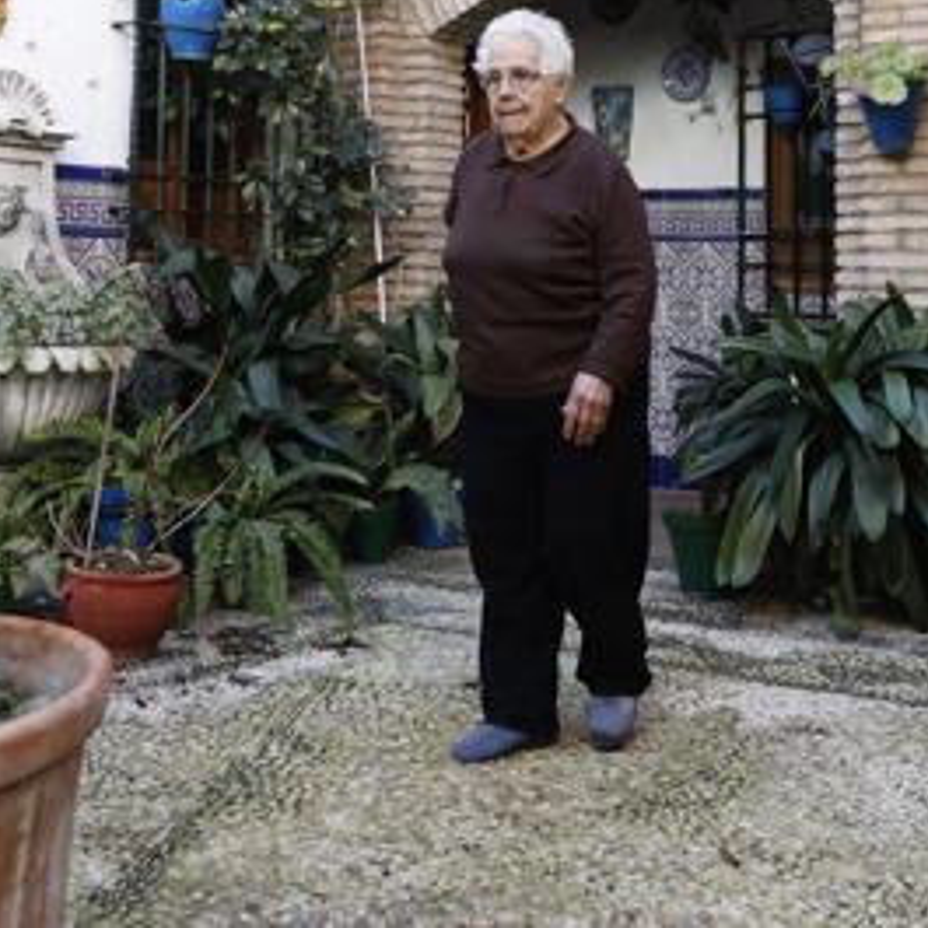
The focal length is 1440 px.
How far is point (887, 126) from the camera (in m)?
5.773
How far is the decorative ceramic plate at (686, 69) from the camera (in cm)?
796.9
